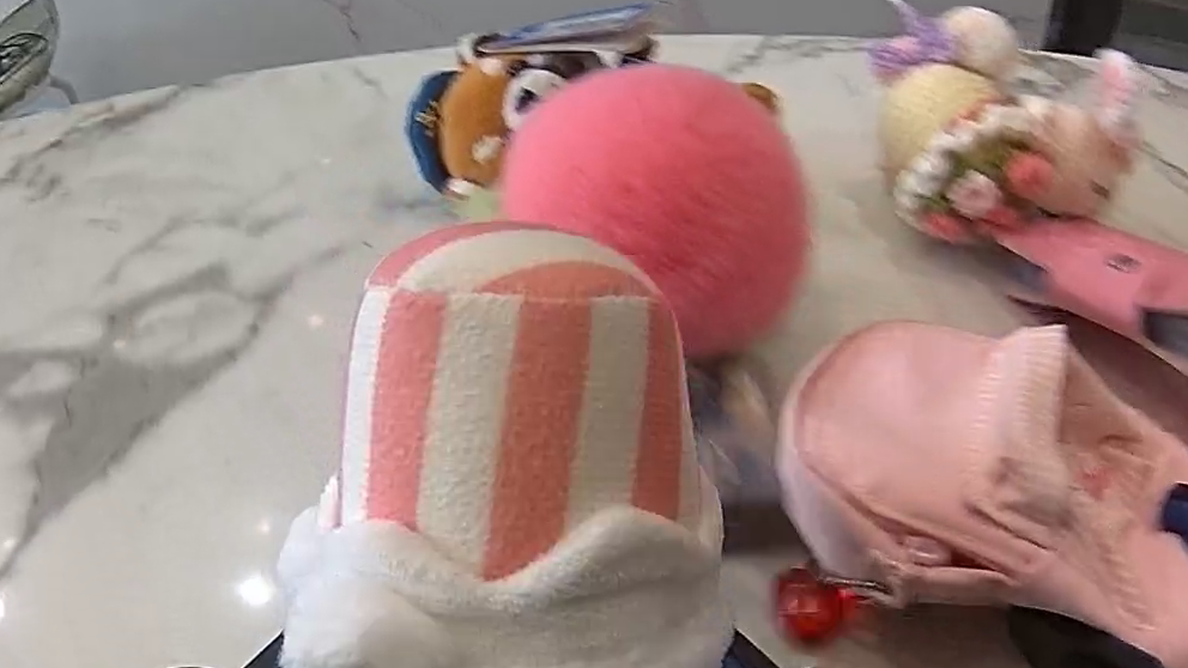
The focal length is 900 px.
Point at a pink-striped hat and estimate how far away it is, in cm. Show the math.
Position in the image: (513, 398)
Endpoints: (500, 577), (562, 233)
Span in the image = √((562 − 500)² + (577 − 233)²) = 350 px
True span ≈ 4.6 cm
Depth = focal length × true span ÷ span in the image = 900 × 4.6 ÷ 350 = 11.8 cm
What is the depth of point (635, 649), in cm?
11.1
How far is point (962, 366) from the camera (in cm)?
18.4
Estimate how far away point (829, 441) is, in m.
0.191
